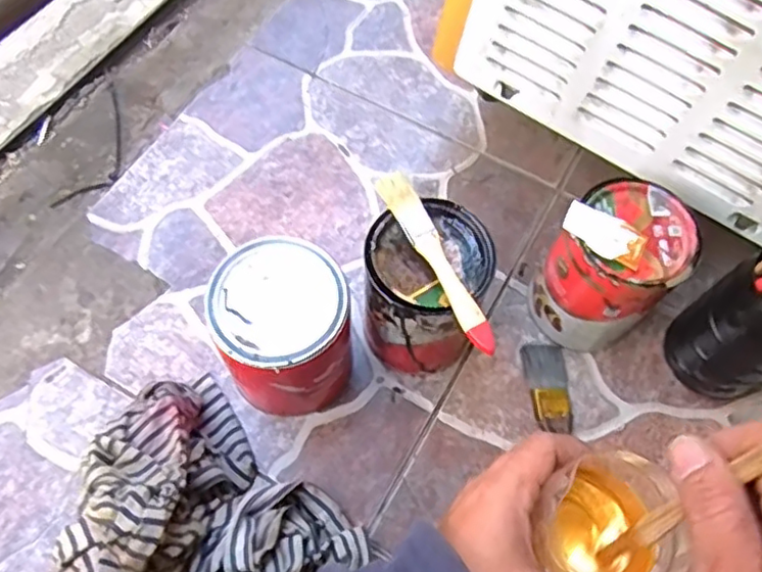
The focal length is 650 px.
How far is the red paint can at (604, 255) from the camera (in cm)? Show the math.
Edge pixels: (536, 323), (678, 197)
Physical size ≈ 16.5 cm
Size in pixels = sqrt((678 - 536)^2 + (323 - 197)^2) = 190 px
Distance from the camera = focal length * physical size / size in pixels = 650 * 16.5 / 190 = 56.4 cm
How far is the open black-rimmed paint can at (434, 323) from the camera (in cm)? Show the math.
Edge pixels: (429, 198), (429, 372)
Physical size ≈ 14.7 cm
Size in pixels = 372 - 198 = 174 px
Distance from the camera = focal length * physical size / size in pixels = 650 * 14.7 / 174 = 54.9 cm
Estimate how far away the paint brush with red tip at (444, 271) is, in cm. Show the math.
Edge pixels: (385, 173), (494, 350)
Physical size ≈ 15.3 cm
Size in pixels = sqrt((494 - 385)^2 + (350 - 173)^2) = 208 px
Distance from the camera = focal length * physical size / size in pixels = 650 * 15.3 / 208 = 47.8 cm
